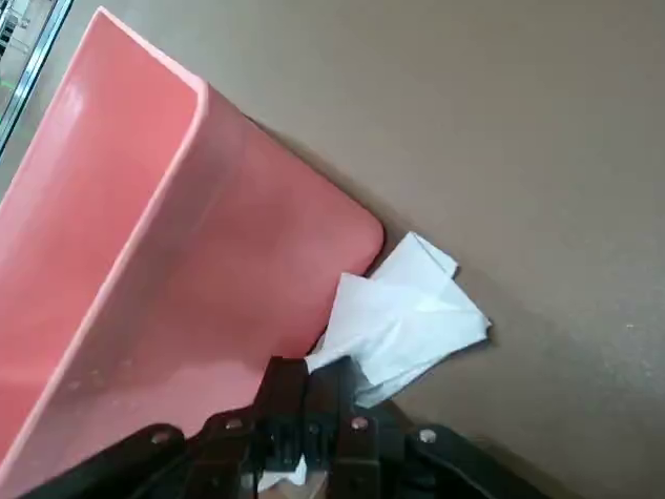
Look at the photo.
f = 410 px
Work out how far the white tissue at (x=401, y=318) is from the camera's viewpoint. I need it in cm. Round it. about 17 cm
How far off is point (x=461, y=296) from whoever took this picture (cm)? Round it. about 15 cm
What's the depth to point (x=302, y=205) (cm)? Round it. about 14 cm
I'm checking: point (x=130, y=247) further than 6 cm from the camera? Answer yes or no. yes
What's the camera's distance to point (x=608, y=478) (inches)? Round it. about 4 in
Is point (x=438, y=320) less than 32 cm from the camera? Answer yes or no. yes
